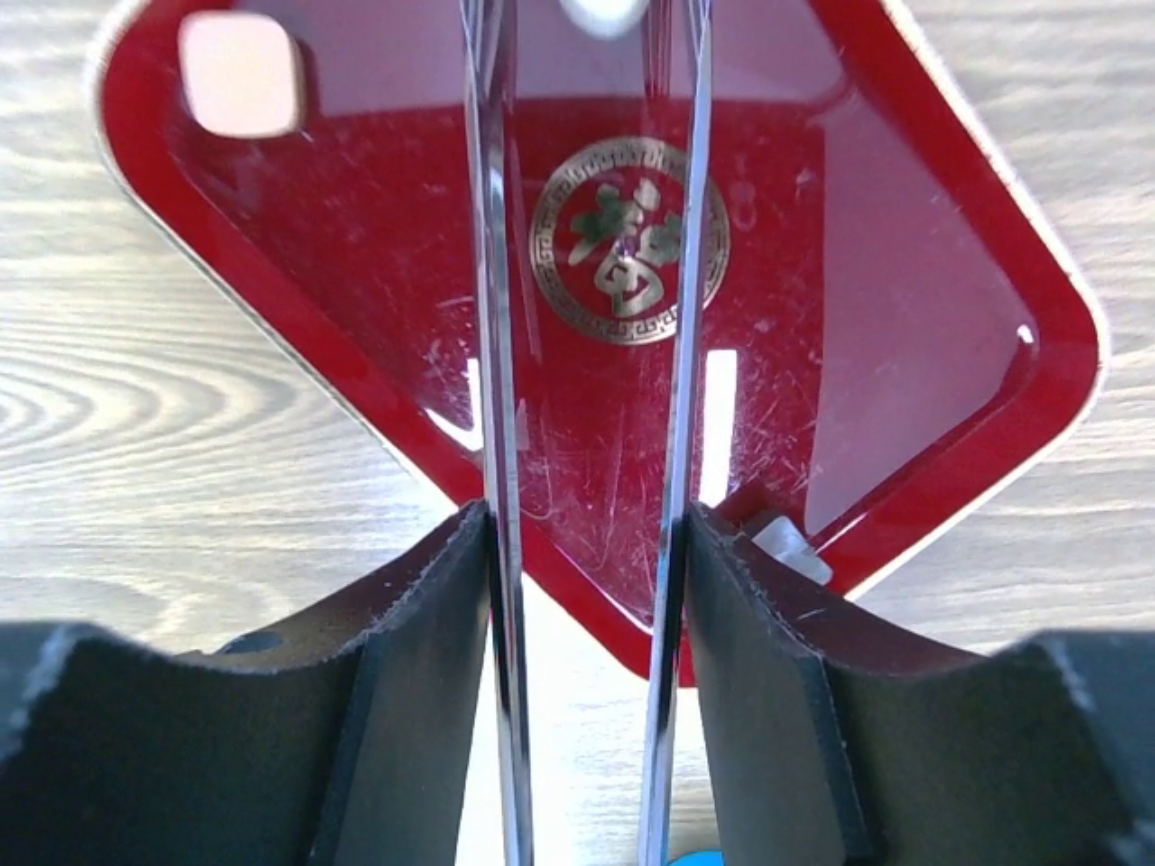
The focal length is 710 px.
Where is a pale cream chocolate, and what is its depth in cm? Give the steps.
Location: (240, 73)
Edges: (181, 75), (304, 75)
Size in the image = 304 - 181 = 123 px
Physical size ≈ 2.8 cm
Distance from the camera = focal length · physical size / size in the image = 710 · 2.8 / 123 = 16.2 cm
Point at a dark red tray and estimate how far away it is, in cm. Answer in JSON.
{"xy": [867, 361], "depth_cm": 19.9}
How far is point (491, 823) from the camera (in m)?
0.251
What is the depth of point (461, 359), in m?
0.197
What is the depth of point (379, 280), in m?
0.190
